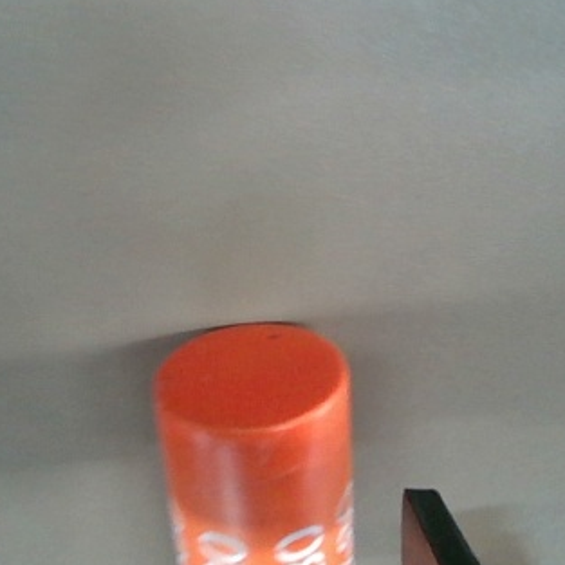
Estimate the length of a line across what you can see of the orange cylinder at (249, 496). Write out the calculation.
Actual span ≈ 4.3 cm
Edges: (171, 499), (351, 494)
Span in pixels = √((351 − 171)² + (499 − 494)²) = 180 px
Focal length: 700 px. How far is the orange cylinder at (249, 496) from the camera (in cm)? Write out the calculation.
Distance from the camera = focal length × actual span / span in pixels = 700 × 4.3 / 180 = 16.7 cm
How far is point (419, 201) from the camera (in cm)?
17.3
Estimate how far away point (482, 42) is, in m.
0.16
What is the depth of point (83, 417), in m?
0.19
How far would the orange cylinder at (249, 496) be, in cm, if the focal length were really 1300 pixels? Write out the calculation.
Distance from the camera = focal length × actual span / span in pixels = 1300 × 4.3 / 180 = 31.1 cm
